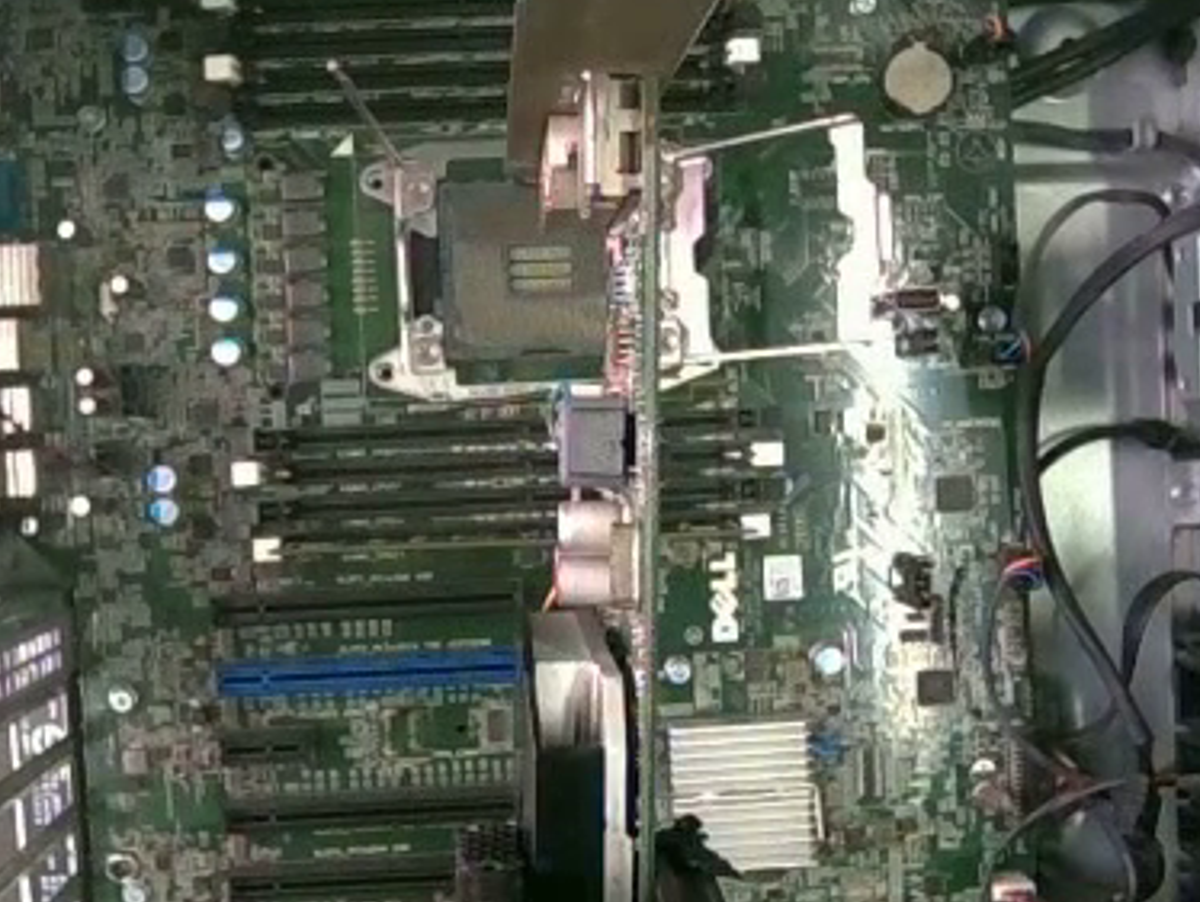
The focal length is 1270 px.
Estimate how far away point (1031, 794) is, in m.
0.381
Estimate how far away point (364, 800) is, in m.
0.375
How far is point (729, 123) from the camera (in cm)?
37.1
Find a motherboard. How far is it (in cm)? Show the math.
Position in the image: (322, 441)
Opposite edges: (15, 489), (1006, 441)
Apparent size = √((1006 - 15)² + (489 - 441)²) = 992 px
Real size ≈ 29.0 cm
Depth = focal length · real size / apparent size = 1270 · 29.0 / 992 = 37.1 cm
